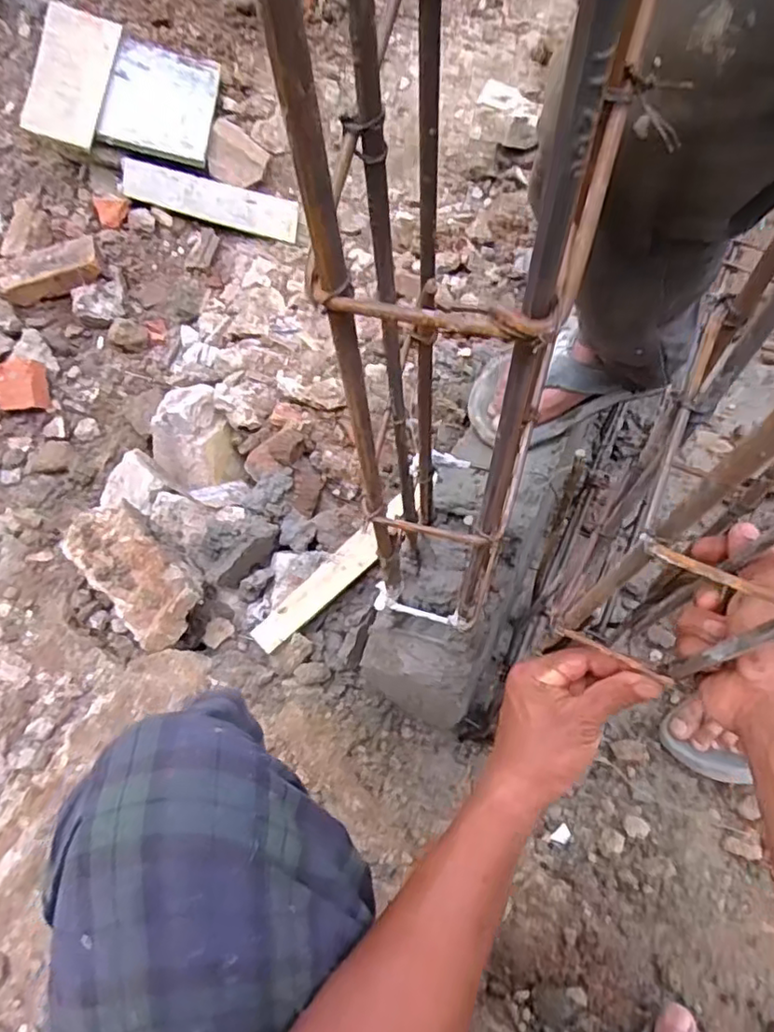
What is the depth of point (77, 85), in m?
1.04
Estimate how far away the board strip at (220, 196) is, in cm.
112.6
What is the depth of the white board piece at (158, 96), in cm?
111.3
